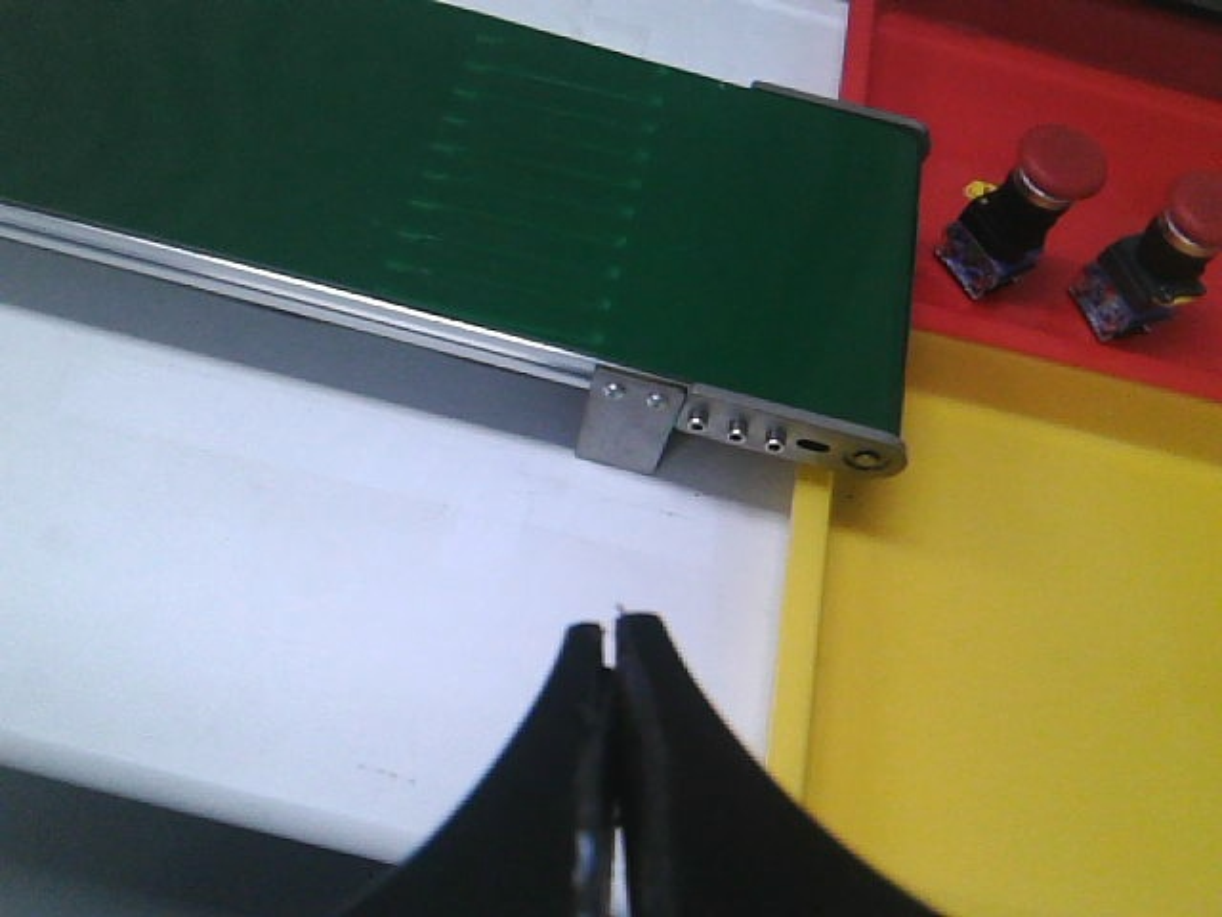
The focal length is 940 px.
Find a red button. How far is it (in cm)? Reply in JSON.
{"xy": [1062, 161], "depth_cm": 38.9}
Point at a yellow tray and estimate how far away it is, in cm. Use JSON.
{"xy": [1003, 725], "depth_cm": 35.4}
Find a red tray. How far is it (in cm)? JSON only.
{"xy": [1121, 71], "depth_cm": 53.7}
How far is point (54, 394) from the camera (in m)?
0.37
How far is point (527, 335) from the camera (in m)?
0.33
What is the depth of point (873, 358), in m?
0.34
